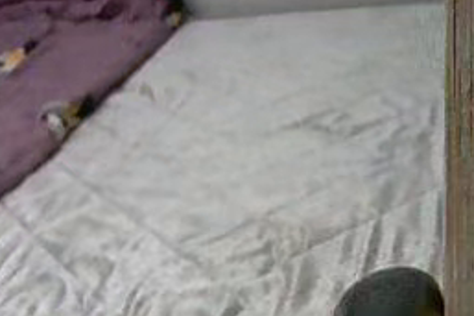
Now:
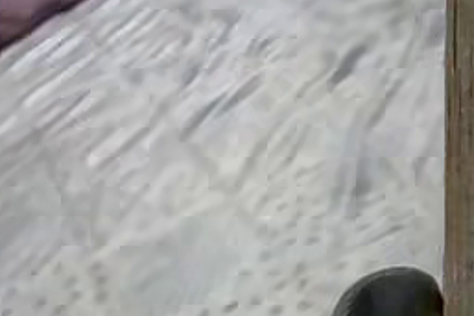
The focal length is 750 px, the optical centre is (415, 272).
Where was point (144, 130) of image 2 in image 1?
out of view
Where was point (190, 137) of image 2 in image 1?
out of view
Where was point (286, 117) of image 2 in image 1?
out of view
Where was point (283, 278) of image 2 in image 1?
out of view
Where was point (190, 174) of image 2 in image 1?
out of view
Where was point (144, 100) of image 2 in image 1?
out of view
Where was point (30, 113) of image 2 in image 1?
out of view
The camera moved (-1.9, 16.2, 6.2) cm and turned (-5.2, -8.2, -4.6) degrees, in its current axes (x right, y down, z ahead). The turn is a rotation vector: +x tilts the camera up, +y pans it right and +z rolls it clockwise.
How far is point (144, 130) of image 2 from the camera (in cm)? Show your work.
In image 1: out of view, so can't triangulate
Depth by eye ≈ 61.4 cm
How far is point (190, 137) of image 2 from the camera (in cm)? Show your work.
In image 1: out of view, so can't triangulate
Depth by eye ≈ 59.4 cm
